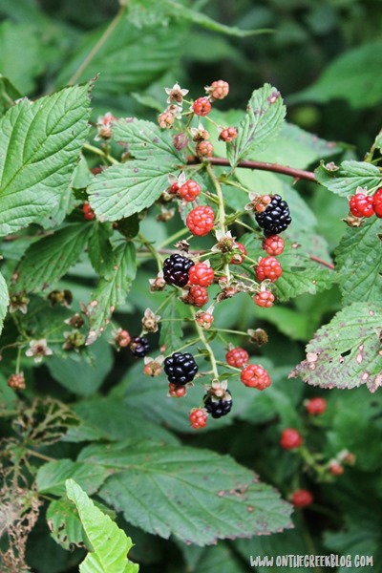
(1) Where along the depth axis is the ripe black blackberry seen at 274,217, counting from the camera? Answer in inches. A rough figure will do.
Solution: approximately 16 inches
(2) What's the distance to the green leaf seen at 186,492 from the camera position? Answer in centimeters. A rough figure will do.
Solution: approximately 49 centimeters
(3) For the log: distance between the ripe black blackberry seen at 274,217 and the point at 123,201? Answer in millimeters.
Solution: approximately 55 millimeters
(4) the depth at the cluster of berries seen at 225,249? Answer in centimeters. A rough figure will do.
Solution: approximately 40 centimeters
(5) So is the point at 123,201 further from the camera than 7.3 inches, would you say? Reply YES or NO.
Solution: YES
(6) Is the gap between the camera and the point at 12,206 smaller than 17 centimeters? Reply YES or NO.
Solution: NO
